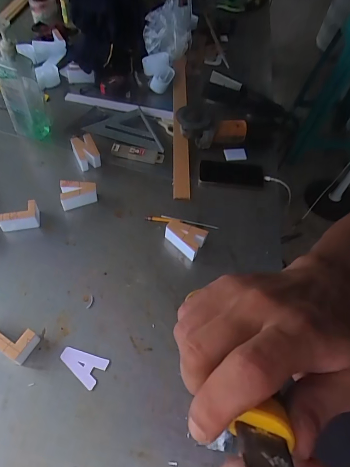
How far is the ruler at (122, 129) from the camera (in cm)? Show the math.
Edge pixels: (82, 128), (164, 150)
True size ≈ 24.1 cm
Size in pixels = sqrt((164 - 82)^2 + (150 - 128)^2) = 85 px
Focal length ≈ 330 px
Distance from the camera = focal length * true size / size in pixels = 330 * 24.1 / 85 = 93.6 cm
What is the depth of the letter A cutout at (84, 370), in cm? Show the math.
Edge pixels: (66, 346), (103, 371)
True size ≈ 8.0 cm
Size in pixels = sqrt((103 - 66)^2 + (371 - 346)^2) = 45 px
Distance from the camera = focal length * true size / size in pixels = 330 * 8.0 / 45 = 58.7 cm
